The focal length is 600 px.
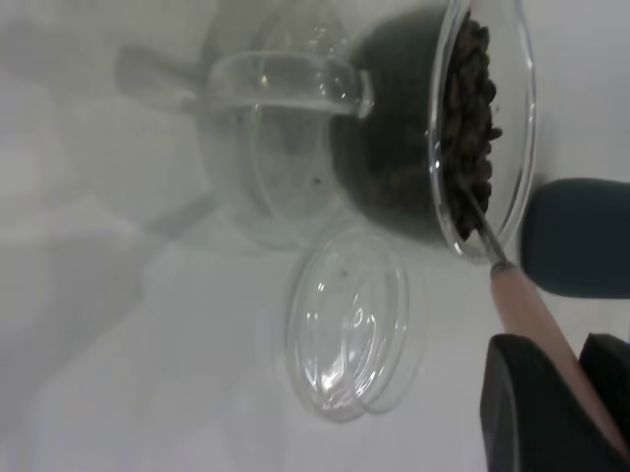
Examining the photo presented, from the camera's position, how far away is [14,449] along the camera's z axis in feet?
0.540

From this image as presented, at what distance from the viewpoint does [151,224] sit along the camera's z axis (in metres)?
0.196

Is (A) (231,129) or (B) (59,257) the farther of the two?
(A) (231,129)

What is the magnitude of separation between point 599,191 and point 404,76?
1.064 feet

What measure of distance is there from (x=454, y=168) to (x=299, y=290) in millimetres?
95

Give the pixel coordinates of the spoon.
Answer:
(527, 306)

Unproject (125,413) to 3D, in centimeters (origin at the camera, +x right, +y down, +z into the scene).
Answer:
(-6.2, 5.4, 19.3)

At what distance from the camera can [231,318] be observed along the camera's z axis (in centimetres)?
22.8

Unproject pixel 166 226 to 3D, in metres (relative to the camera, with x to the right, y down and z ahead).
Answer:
(-0.051, -0.006, 0.200)

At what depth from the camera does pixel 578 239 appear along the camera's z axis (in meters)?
0.438

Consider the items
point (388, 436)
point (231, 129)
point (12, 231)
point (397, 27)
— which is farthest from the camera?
point (388, 436)

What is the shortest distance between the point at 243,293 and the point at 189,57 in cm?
8.8

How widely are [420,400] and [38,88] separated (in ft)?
0.903

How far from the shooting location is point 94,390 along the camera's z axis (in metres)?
0.184

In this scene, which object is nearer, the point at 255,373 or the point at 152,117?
the point at 152,117

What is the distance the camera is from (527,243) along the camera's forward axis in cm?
46.4

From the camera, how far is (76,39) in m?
0.171

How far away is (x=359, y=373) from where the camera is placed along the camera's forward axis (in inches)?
11.95
